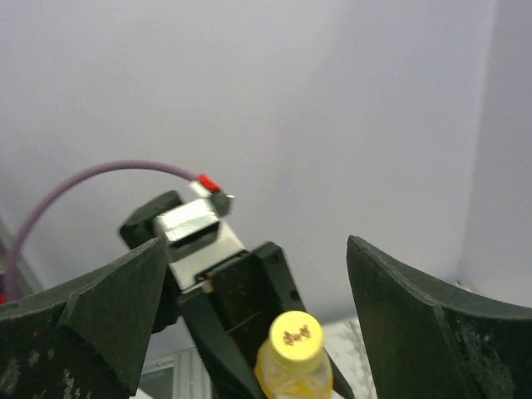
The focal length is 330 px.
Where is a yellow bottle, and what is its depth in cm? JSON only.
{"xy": [293, 369], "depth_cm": 17.8}
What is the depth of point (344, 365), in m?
0.77
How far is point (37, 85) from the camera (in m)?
0.54
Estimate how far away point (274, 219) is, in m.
0.74
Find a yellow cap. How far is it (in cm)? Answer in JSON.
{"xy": [296, 332], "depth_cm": 18.1}
